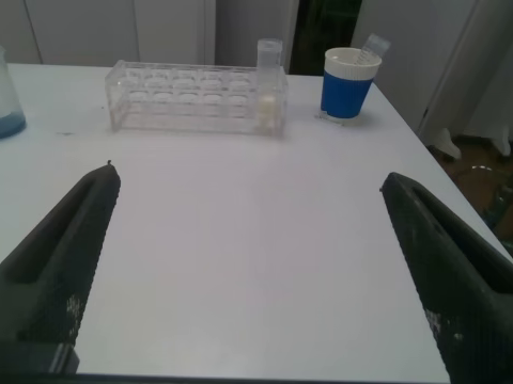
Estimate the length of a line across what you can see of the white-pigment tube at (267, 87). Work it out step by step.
Real size ~ 11.1 cm
Endpoints: (266, 127), (270, 39)
Size in the image = sqrt((270 - 266)**2 + (127 - 39)**2) = 88 px
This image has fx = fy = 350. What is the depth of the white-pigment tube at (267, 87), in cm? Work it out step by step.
Distance from the camera = focal length * real size / size in the image = 350 * 11.1 / 88 = 44.1 cm
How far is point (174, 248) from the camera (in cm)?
32.3
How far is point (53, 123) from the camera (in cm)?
49.7
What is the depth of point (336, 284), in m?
0.296
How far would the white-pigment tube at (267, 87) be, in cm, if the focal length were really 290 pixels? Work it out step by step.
Distance from the camera = focal length * real size / size in the image = 290 * 11.1 / 88 = 36.6 cm
